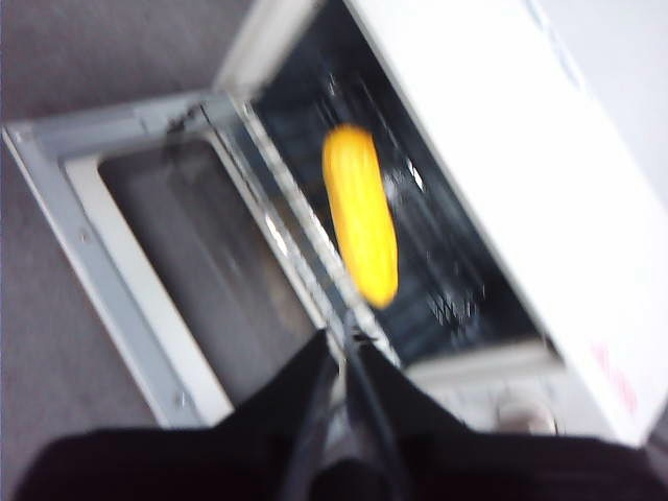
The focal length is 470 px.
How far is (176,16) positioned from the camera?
0.437m

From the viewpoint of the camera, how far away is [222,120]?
390mm

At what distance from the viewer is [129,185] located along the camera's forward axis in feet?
1.192

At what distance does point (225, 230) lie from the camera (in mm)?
394

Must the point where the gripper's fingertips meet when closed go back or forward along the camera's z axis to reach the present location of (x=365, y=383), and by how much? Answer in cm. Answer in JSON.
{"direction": "back", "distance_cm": 2.7}

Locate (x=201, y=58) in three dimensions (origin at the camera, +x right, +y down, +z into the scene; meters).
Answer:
(-0.130, -0.176, 0.437)

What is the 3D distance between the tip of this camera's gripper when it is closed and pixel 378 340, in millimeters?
258

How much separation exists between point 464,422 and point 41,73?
40.3 cm

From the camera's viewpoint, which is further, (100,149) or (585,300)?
(100,149)

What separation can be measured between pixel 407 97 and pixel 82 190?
0.701 feet

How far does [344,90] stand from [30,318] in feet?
1.048

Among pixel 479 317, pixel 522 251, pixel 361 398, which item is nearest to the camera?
pixel 361 398

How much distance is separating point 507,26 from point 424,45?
0.103 metres

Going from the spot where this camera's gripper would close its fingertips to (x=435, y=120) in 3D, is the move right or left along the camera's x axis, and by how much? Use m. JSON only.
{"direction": "right", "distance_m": 0.049}

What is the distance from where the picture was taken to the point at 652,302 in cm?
31.2

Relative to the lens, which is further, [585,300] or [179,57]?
[179,57]

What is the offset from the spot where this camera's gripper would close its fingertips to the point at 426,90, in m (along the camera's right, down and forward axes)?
(0.045, -0.117, 0.135)

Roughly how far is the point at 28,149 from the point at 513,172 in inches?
11.57

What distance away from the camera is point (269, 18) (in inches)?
12.79

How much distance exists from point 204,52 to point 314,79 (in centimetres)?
11.0

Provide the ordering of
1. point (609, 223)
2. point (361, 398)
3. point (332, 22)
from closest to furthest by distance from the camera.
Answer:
point (361, 398) → point (609, 223) → point (332, 22)

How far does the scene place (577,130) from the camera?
0.336 meters

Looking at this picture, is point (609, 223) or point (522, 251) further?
point (609, 223)

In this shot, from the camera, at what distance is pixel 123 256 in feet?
1.009

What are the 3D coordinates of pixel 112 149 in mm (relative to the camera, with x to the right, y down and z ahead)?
(-159, -69, 328)

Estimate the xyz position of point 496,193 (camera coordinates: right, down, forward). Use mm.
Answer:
(85, -31, 260)

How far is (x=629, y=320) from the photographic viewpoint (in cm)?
28.9
